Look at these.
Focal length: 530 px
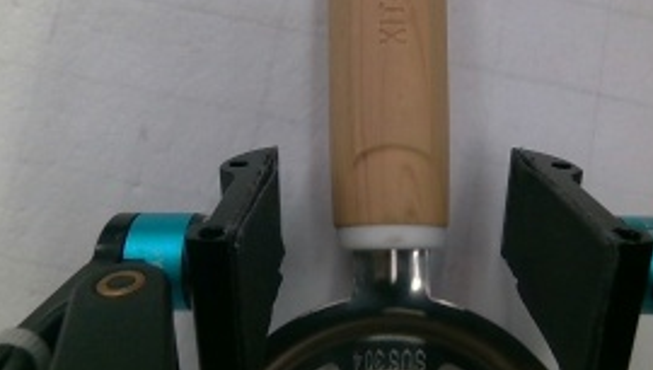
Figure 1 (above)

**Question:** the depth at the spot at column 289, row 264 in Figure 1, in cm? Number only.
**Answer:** 10.7

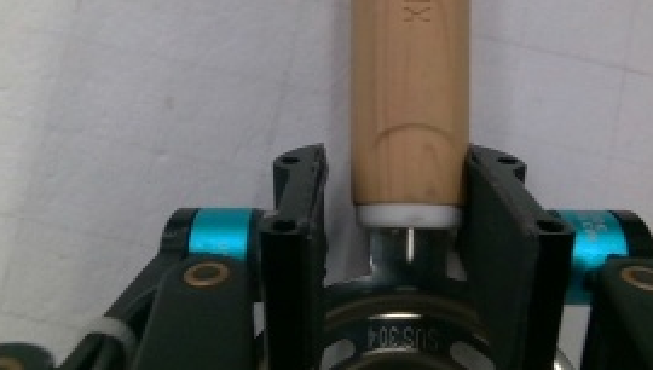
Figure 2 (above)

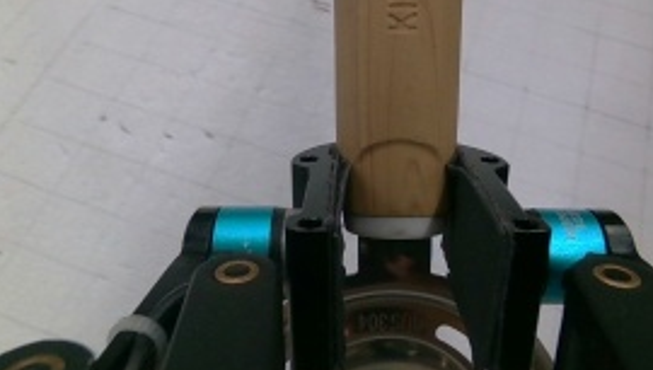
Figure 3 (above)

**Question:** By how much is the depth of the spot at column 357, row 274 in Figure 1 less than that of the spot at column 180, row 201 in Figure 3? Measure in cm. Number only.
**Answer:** 8.9

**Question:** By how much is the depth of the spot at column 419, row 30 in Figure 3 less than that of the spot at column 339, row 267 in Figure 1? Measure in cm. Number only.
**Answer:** 2.1

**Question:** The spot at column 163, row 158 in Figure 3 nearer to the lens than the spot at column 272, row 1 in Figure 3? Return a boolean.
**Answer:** true

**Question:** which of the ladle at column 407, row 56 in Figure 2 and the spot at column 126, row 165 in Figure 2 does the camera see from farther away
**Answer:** spot at column 126, row 165 in Figure 2

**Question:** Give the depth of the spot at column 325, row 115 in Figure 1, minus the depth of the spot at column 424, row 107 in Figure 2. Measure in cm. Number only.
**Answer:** 2.4

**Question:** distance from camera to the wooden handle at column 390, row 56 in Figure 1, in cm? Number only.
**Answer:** 9.3

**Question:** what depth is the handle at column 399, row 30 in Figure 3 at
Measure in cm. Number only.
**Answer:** 8.5

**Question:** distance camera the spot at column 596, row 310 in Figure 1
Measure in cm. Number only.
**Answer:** 6.6

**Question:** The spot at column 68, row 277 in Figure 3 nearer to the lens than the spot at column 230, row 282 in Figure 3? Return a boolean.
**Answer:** false

